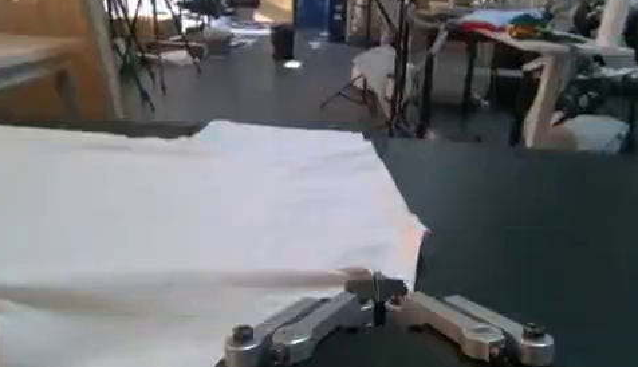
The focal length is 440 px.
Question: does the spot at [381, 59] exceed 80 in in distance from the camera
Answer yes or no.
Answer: Yes.

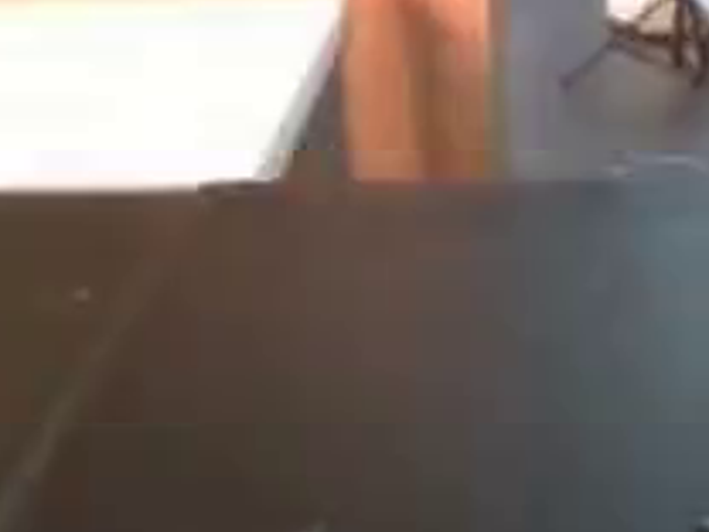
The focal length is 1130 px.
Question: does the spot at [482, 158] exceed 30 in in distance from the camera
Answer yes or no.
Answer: Yes.

